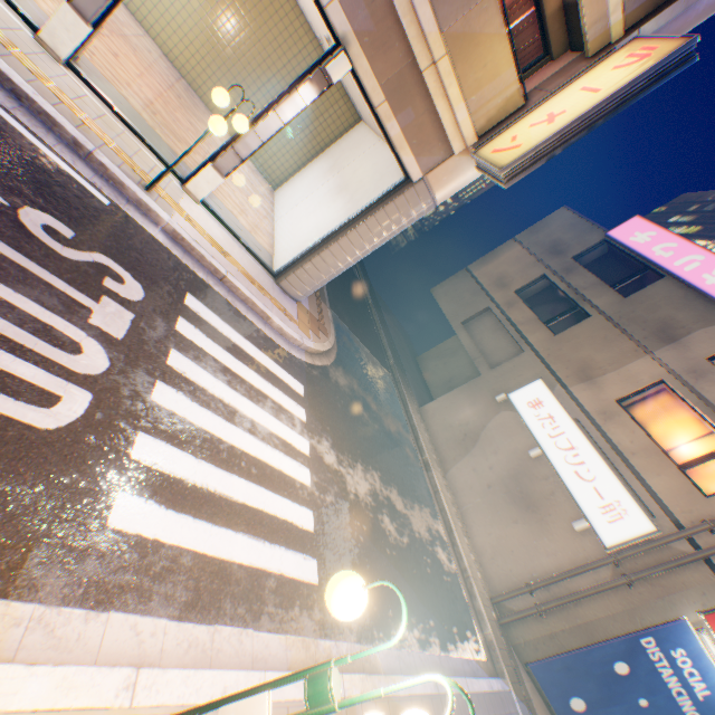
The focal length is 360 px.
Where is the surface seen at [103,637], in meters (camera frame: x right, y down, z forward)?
(-2.00, 2.21, 2.82)

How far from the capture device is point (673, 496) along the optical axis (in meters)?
10.5

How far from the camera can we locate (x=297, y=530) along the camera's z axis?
18.0 feet

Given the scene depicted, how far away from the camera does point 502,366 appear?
1611 cm

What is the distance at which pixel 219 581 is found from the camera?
3.93 metres

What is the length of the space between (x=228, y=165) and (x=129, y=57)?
4841 millimetres

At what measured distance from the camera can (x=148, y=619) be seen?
10.3 ft

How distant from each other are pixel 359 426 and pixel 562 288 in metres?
12.8

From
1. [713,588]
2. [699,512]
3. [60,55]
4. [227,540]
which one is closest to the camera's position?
[227,540]

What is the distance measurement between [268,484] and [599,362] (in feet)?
45.1

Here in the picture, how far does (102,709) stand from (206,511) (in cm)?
189

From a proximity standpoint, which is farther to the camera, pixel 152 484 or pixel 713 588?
pixel 713 588

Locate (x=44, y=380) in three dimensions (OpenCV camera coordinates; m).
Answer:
(-3.03, 0.22, 3.45)

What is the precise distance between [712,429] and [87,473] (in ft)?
50.8

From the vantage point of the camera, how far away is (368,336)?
664 inches

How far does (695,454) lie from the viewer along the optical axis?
11.2m

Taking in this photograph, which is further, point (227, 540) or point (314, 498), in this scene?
point (314, 498)

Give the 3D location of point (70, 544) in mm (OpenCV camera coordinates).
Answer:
(-2375, 1551, 2963)

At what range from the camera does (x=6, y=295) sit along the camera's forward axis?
3564 millimetres

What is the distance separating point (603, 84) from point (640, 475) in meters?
10.8

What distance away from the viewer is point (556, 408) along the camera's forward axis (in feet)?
44.3

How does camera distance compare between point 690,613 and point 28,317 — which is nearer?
point 28,317

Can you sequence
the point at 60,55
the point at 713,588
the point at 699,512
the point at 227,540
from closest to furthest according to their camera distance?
the point at 227,540 → the point at 60,55 → the point at 713,588 → the point at 699,512
